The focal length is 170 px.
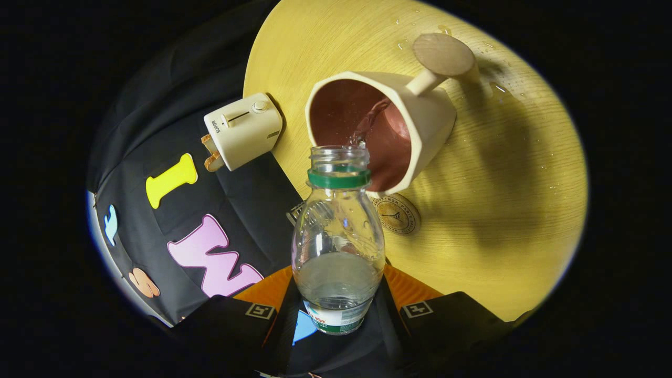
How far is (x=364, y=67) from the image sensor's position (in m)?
0.138

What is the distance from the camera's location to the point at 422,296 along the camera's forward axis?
81 millimetres

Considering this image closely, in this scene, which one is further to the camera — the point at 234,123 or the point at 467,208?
the point at 234,123

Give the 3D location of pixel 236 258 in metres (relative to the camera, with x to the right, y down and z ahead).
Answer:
(-0.380, 0.259, 0.506)

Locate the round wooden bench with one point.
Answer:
(503, 174)

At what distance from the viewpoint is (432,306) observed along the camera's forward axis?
0.064 m

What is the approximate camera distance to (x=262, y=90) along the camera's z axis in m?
0.314

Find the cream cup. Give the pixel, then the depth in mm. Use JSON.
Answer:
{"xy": [383, 126], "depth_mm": 164}

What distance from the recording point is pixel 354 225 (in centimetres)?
8.9

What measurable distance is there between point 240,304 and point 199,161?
74.4 cm

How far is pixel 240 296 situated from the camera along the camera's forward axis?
0.254ft

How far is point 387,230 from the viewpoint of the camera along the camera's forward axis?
325 millimetres

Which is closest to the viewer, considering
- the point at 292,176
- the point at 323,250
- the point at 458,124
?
the point at 323,250

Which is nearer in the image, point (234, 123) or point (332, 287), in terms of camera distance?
point (332, 287)

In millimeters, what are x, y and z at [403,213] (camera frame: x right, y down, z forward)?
(95, 30, 248)

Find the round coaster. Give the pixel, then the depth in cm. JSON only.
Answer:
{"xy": [397, 214], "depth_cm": 26.1}

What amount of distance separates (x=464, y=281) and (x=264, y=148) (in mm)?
590

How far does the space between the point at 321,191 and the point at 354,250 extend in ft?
0.132

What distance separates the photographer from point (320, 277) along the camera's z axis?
0.090m

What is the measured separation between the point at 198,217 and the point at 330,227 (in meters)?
0.669

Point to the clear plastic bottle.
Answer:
(338, 246)
